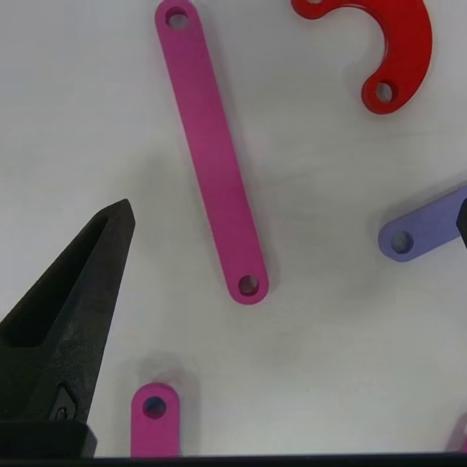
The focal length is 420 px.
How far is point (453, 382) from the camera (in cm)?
19.1
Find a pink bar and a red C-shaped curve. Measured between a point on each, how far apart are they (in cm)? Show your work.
Pink bar: pixel (183, 44), depth ~ 16.9 cm
Red C-shaped curve: pixel (399, 75), depth ~ 17.6 cm
Difference in the image plane ~ 9.0 cm
Depth difference = 17.6 - 16.9 = 0.7 cm
Total distance = sqrt(difference in the image plane**2 + depth difference**2) = sqrt(9.0**2 + 0.7**2) = 9.0 cm
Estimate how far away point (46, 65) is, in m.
0.17
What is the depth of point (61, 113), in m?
0.17
